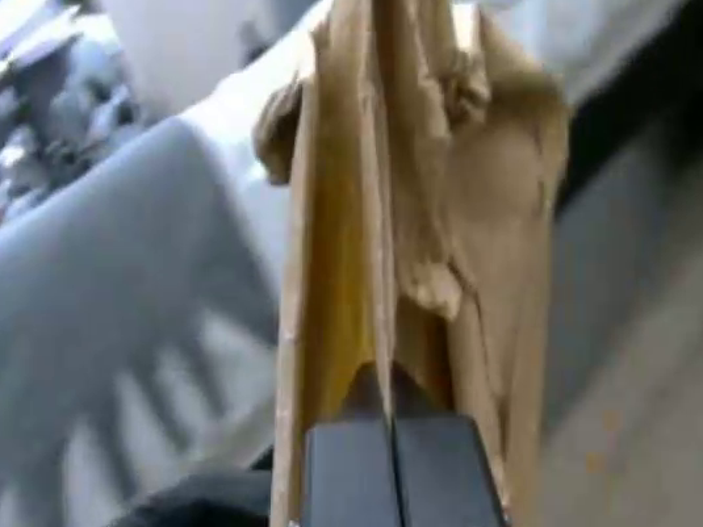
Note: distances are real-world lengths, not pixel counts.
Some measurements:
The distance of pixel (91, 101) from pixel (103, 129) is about 4.0 inches.
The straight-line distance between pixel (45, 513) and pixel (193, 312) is 8.2 inches.
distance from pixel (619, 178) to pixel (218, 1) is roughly 89.4 inches
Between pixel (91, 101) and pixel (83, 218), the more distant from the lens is pixel (91, 101).
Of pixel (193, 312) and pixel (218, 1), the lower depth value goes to pixel (193, 312).
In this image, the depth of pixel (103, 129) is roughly 96.5 inches.
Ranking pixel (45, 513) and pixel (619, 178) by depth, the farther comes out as pixel (619, 178).
